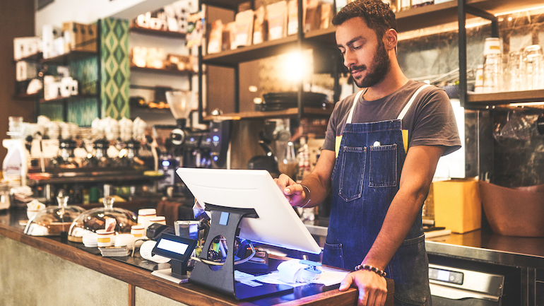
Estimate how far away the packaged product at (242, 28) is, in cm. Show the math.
Endpoints: (245, 10), (243, 46)
Real size: about 25.0 cm
Size in pixels = sqrt((245 - 243)^2 + (46 - 10)^2) = 36 px
Focal length: about 470 px
Depth = focal length * real size / size in pixels = 470 * 25.0 / 36 = 326.4 cm
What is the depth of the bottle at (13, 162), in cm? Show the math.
Endpoints: (15, 139), (15, 183)
Real size: about 34.1 cm
Size in pixels = 183 - 139 = 44 px
Depth = focal length * real size / size in pixels = 470 * 34.1 / 44 = 364.2 cm
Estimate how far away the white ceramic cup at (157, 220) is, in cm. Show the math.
Endpoints: (149, 221), (165, 221)
Real size: about 6.7 cm
Size in pixels = 165 - 149 = 16 px
Depth = focal length * real size / size in pixels = 470 * 6.7 / 16 = 196.8 cm
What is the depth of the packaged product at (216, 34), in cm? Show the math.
Endpoints: (216, 20), (214, 53)
Real size: about 24.8 cm
Size in pixels = sqrt((216 - 214)^2 + (53 - 20)^2) = 33 px
Depth = focal length * real size / size in pixels = 470 * 24.8 / 33 = 353.2 cm
